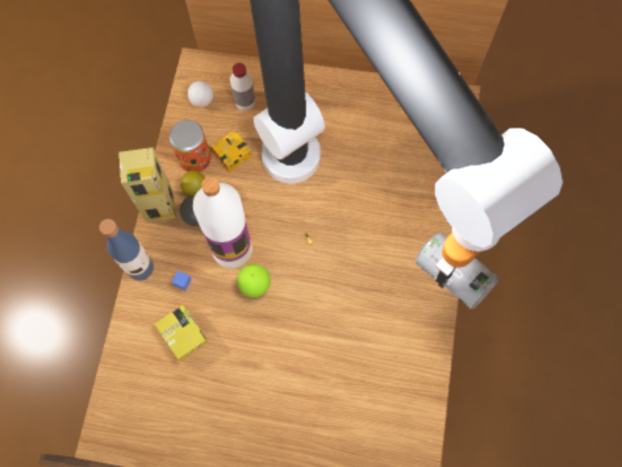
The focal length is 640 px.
> What is the direct line distance between the surface at (175,284) and the box located at (180,333), in m? No need to be exact.
0.1 m
> nearer the camera? the bottle located at (222,222) or the can located at (190,145)
The bottle
> What's the distance from my viewpoint to the surface at (462,232), in m? No need to be exact.
0.8 m
